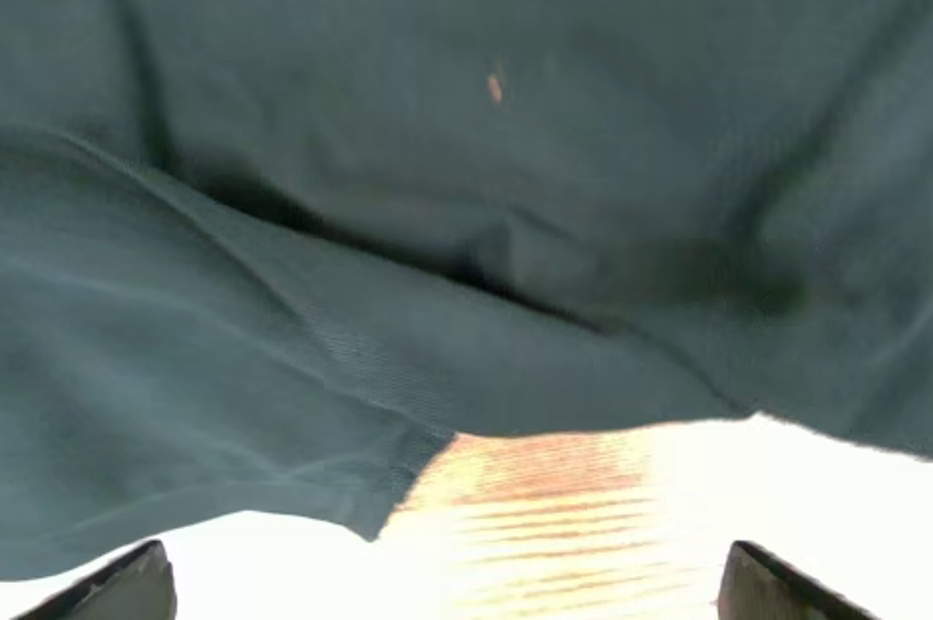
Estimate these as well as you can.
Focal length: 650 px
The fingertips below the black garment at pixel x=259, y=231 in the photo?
yes
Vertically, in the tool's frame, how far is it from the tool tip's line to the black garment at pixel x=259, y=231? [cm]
up: 1.7 cm
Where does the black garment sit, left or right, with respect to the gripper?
left
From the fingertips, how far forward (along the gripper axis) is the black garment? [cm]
11.9 cm
